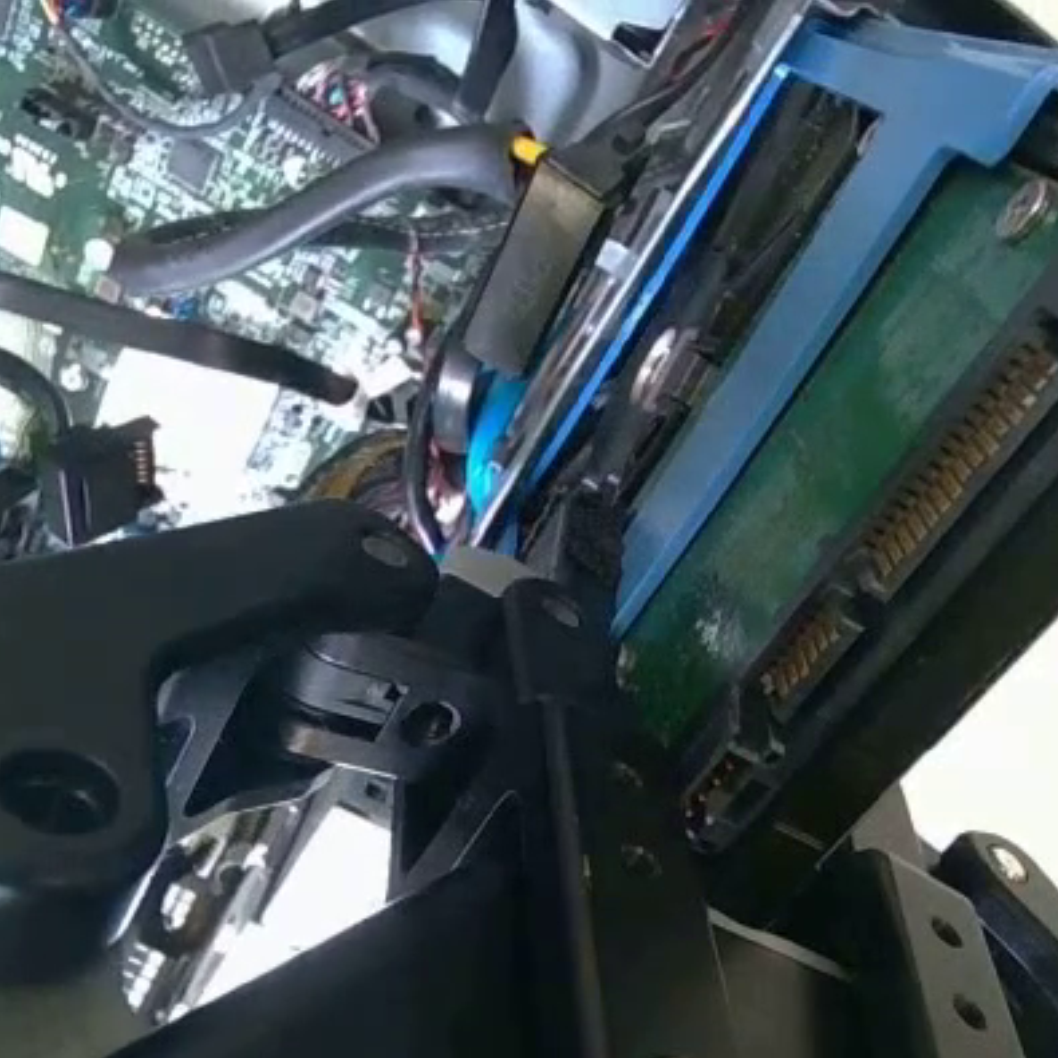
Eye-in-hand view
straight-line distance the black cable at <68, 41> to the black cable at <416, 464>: 15.1 cm.
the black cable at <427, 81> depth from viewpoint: 27.2 cm.
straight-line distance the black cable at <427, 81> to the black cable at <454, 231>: 3.9 cm.
